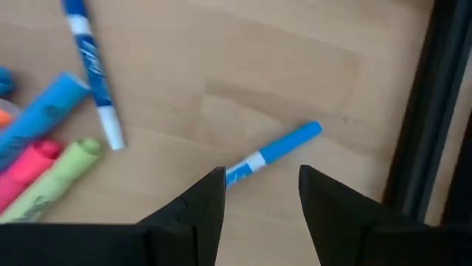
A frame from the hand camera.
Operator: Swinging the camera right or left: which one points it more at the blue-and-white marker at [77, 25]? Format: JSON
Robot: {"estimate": "left"}
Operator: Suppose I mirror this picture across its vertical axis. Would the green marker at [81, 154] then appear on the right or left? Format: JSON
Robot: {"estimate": "right"}
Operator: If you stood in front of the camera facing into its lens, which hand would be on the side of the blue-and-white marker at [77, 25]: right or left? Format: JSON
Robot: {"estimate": "right"}
